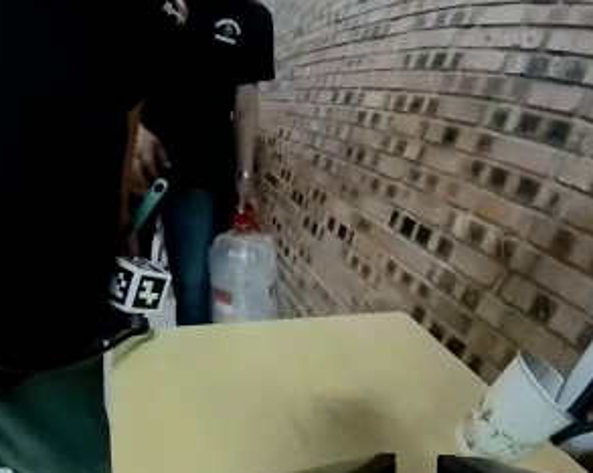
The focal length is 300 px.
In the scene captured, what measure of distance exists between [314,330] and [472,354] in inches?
13.05

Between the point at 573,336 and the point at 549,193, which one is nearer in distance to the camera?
the point at 573,336

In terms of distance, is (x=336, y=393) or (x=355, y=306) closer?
(x=336, y=393)

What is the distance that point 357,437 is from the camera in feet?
1.122

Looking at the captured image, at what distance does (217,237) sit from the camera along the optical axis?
3.752 ft

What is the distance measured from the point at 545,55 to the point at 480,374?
66.8 centimetres

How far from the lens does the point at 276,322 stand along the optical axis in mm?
584

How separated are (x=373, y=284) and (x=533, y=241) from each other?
48.0 centimetres

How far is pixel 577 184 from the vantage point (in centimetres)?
37.0

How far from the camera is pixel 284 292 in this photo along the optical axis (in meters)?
1.449

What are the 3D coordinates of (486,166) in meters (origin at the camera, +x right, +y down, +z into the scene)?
(0.368, -0.160, 0.547)

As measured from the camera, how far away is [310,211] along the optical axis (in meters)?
1.256

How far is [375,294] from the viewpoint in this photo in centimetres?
83.6

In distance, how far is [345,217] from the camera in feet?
3.340

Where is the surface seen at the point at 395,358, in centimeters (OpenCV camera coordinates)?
(17.7, 22.8, 52.2)

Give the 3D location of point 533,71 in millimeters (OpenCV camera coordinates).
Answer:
(418, -356, 466)

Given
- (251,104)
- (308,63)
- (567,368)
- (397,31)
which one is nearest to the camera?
(567,368)

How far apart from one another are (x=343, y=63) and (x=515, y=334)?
113.0cm

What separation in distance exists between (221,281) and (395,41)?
0.962 meters

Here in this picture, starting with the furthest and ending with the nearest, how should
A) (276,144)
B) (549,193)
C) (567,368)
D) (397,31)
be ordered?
(276,144) > (397,31) > (549,193) > (567,368)

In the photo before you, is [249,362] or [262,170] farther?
[262,170]

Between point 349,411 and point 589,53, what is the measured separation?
2.422 feet

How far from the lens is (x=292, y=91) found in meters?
1.600
